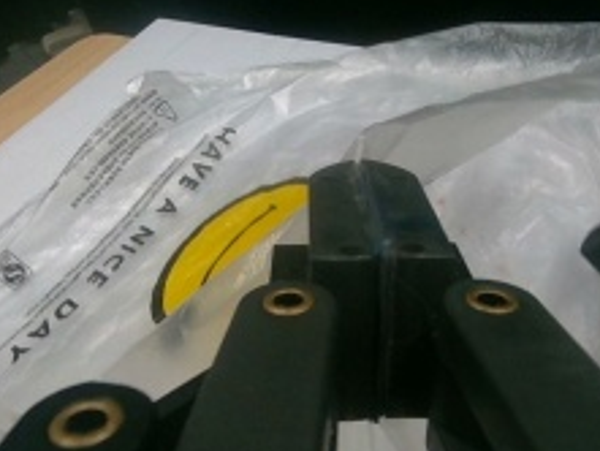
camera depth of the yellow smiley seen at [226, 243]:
32.7cm
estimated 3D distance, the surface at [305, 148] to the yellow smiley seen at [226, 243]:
9.3cm
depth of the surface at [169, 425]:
6.9cm
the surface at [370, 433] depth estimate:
23.3cm
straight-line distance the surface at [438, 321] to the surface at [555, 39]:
36.9cm
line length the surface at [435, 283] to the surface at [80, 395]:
5.1cm
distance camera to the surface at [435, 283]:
8.8cm
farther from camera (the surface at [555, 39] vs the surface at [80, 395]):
the surface at [555, 39]
